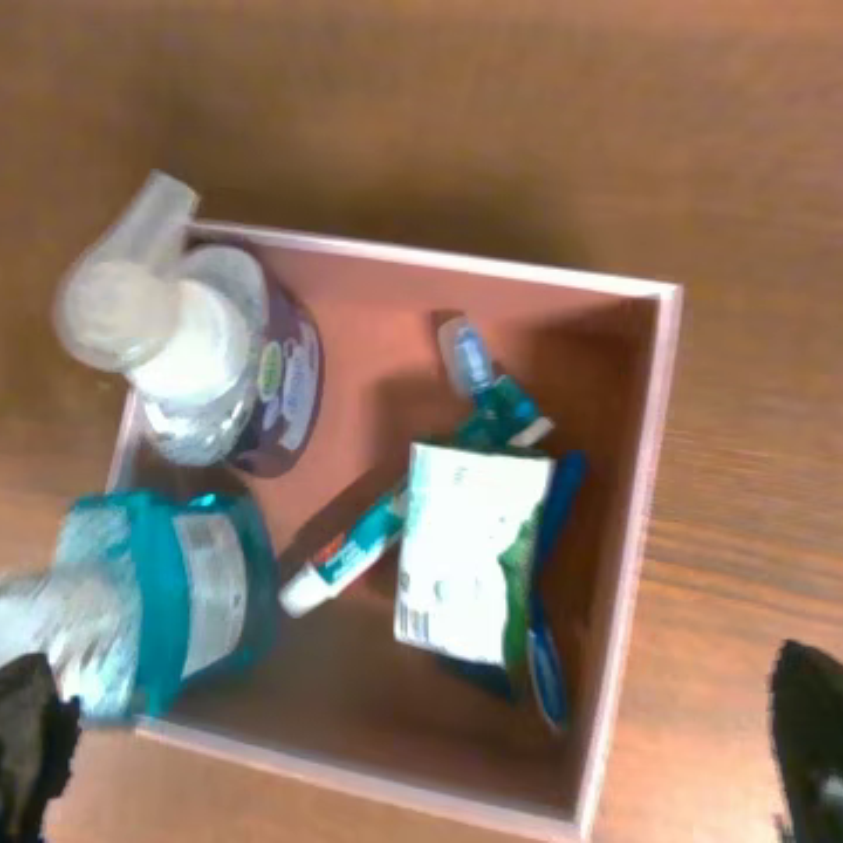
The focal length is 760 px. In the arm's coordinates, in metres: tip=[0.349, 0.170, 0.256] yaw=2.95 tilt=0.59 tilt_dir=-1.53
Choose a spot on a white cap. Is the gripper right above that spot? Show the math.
White cap: pixel (307, 588)
Going straight down, the gripper lands at: (470, 581)
Offset right in the picture ≈ -0.075 m
Offset up in the picture ≈ -0.006 m
Picture right, in the arm's axes = (cos(yaw), sin(yaw)) = (cos(2.95), sin(2.95)) = (-0.982, 0.190)
Picture up, in the arm's axes = (-sin(yaw), cos(yaw)) = (-0.190, -0.982)
Move = offset right × picture right + offset up × picture up = -0.075 × (-0.982, 0.190) + (-0.006) × (-0.190, -0.982) = (0.075, -0.008) m
Goal = tip + move = (0.349, 0.170) + (0.075, -0.008) = (0.424, 0.162) m
Distance to move = √(0.075² + (-0.008)²) = 0.075 m
Lined up (within 0.02 m)? 0.075 ≥ 0.02, so no
